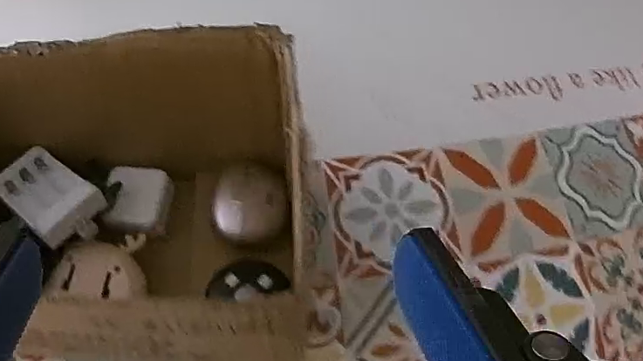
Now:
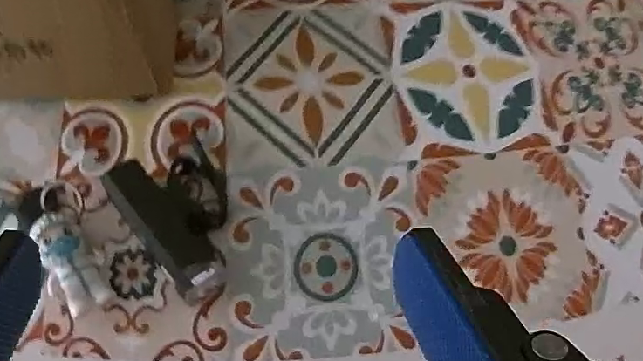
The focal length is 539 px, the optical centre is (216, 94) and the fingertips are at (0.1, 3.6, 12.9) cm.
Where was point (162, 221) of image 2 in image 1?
out of view
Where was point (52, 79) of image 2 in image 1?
[184, 344]
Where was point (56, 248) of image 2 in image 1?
out of view
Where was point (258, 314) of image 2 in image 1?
out of view
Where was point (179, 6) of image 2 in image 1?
[300, 279]
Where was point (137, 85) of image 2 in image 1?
[269, 356]
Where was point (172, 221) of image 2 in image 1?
out of view
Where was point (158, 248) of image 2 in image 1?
out of view
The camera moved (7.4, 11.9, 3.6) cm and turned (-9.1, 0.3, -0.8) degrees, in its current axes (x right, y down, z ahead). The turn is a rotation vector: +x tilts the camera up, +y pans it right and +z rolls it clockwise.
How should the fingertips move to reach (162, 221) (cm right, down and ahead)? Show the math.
Same point in image 1: out of view, so can't triangulate
Estimated depth: about 22.9 cm
Right of the camera = (x - centre x) * depth / focal length = (162 - 216) * 22.9 / 539 = -2.3 cm
Down from the camera = (y - centre y) * depth / focal length = (221 - 94) * 22.9 / 539 = 5.4 cm
From the fingertips = (right, down, depth) - fingertips = (-2.3, 5.4, 22.9) - (0.1, 3.6, 12.9) = (-2.4, 1.8, 10.0) cm
Between the fingers? no
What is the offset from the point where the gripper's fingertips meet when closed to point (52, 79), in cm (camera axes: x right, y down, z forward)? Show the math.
Same point in image 1: (184, 344)
Lens distortion: too large to triangulate
Estimated depth: about 27.7 cm
Right of the camera: about -8.7 cm
Down from the camera: about -0.8 cm
From the fingertips = (right, down, depth) - fingertips = (-8.7, -0.8, 27.7) - (0.1, 3.6, 12.9) = (-8.8, -4.4, 14.8) cm
Between the fingers? no
